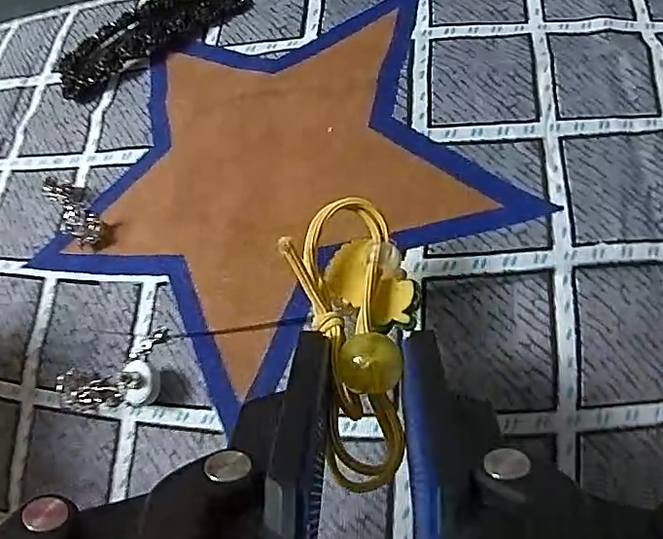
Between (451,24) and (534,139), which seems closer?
(534,139)

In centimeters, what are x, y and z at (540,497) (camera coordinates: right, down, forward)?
(2.7, 3.1, 7.2)

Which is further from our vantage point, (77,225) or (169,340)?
(77,225)

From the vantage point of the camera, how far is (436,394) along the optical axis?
9.6cm

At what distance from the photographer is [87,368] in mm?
171

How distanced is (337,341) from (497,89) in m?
0.099

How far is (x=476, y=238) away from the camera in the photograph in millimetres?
158

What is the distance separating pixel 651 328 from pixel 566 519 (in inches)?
3.49

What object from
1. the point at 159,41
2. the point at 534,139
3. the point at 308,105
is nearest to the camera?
the point at 534,139

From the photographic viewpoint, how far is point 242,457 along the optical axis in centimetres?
8.3

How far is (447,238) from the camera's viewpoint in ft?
0.524

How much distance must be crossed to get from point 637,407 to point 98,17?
9.83 inches

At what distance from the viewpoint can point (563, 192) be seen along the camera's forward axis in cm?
15.6

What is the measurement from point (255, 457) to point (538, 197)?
0.362 feet

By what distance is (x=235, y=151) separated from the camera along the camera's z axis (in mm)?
187

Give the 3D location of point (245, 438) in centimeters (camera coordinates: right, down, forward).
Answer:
(-1.3, 2.6, 9.0)

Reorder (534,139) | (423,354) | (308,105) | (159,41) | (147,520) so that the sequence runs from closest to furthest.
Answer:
(147,520), (423,354), (534,139), (308,105), (159,41)

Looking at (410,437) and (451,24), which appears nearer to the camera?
(410,437)

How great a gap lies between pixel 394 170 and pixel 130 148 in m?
0.094

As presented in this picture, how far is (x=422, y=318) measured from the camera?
15.4 centimetres

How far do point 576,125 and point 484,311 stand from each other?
2.51 inches

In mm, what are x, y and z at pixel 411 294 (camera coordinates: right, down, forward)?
(18, 6, 131)

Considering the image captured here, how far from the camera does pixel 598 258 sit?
146mm
